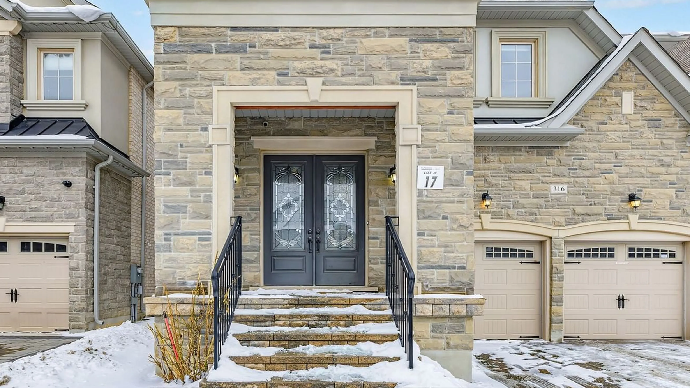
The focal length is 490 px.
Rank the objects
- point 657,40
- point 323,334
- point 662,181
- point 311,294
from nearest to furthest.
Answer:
point 323,334, point 311,294, point 662,181, point 657,40

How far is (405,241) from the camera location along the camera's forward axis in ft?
19.3

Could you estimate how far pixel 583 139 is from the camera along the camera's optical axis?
8866 mm

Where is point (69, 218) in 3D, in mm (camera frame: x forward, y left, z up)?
(8377, 4834, -439)

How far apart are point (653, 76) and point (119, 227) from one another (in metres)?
10.4

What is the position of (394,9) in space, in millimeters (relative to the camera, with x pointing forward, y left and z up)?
(5907, -590, 2204)

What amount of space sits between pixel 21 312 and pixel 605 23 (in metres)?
11.7

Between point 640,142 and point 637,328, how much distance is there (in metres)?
3.30

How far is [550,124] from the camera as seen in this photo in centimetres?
830

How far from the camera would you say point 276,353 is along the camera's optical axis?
16.3 feet

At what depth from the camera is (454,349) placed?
5625 mm

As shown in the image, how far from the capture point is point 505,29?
9282mm

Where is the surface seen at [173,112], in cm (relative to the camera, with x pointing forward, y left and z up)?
(570, 202, 96)

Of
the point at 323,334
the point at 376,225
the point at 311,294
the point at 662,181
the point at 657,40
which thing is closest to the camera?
the point at 323,334

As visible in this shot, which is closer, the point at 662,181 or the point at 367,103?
the point at 367,103

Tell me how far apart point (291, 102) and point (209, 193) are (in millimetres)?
1465

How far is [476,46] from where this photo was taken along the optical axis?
9.17m

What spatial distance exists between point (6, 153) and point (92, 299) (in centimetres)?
295

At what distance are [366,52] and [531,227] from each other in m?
4.72

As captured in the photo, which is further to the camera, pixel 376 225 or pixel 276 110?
pixel 376 225

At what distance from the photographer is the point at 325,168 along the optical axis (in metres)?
7.79

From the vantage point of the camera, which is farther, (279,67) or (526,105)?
(526,105)

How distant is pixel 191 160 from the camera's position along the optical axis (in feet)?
18.7
